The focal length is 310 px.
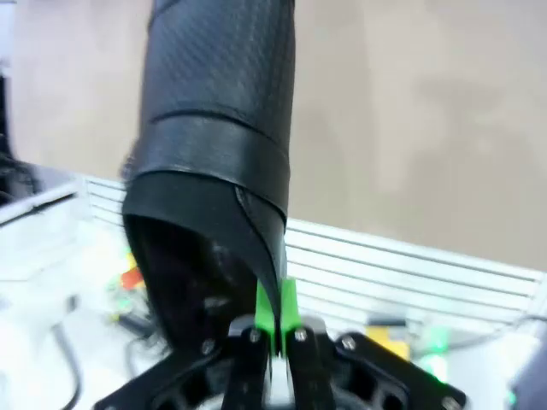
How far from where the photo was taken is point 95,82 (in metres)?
0.372

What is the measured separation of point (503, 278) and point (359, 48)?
404 millimetres

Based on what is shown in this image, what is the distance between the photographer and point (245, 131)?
4.27 inches

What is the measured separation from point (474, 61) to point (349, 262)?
0.345m

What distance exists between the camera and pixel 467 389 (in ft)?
1.147

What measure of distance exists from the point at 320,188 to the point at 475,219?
162mm

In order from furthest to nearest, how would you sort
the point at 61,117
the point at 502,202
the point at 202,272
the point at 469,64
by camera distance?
the point at 61,117, the point at 502,202, the point at 469,64, the point at 202,272

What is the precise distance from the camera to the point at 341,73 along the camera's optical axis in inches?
10.38

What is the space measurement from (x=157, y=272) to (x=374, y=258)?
1.275ft

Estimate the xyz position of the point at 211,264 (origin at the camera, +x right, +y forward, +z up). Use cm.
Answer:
(-3.1, 14.8, -2.6)

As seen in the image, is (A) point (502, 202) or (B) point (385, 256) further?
(B) point (385, 256)

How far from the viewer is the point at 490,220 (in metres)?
0.255

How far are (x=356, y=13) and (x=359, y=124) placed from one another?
10.8cm

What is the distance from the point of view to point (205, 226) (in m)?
0.100

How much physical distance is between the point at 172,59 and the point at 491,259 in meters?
0.330

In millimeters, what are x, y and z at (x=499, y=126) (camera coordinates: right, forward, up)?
(207, 224, 78)

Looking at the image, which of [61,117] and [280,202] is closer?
[280,202]

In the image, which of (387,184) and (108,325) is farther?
(108,325)

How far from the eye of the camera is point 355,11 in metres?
0.237

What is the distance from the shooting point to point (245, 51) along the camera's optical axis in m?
0.110

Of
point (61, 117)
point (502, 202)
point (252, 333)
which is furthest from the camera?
point (61, 117)

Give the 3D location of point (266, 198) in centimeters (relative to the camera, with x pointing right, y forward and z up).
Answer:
(-0.3, 11.1, 0.5)

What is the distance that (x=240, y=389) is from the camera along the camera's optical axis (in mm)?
74
